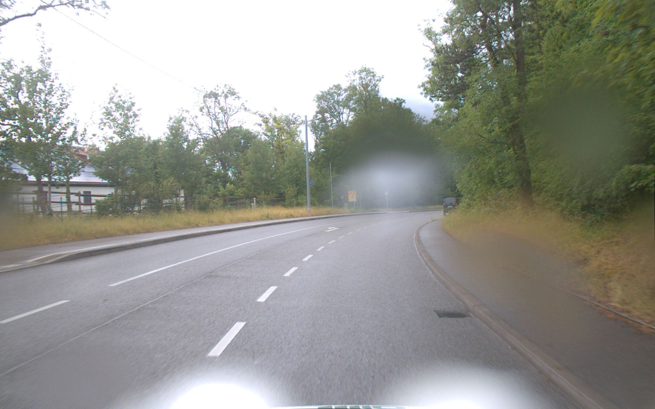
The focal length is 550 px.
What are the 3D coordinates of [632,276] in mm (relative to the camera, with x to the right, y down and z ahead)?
(3858, 931, 7097)

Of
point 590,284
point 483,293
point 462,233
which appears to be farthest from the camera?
point 462,233

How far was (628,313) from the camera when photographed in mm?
6376

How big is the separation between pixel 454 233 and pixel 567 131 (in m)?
10.5

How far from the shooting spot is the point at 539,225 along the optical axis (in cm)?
1194

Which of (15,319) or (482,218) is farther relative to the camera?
(482,218)

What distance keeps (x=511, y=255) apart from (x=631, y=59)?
6116 millimetres

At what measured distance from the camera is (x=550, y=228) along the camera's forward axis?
12.2 m

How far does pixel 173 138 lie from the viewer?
42.3 meters

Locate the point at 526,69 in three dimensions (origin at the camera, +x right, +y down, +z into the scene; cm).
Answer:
(566, -368, 1609)

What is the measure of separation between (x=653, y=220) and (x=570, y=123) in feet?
7.45

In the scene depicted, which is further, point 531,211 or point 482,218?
point 482,218

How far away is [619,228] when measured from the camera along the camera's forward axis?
10.6 metres

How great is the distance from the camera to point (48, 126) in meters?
26.7

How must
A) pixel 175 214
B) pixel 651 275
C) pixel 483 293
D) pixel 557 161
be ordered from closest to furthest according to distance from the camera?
1. pixel 651 275
2. pixel 483 293
3. pixel 557 161
4. pixel 175 214

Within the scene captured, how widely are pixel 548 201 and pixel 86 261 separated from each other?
12322mm

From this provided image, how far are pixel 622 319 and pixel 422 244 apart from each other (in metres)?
11.9

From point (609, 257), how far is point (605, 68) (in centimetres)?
311

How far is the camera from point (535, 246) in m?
11.1

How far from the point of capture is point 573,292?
7.94 m

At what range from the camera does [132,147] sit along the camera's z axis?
35143 mm

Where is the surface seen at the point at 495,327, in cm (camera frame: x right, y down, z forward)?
(202, 150, 684)

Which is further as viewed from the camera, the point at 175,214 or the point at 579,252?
the point at 175,214
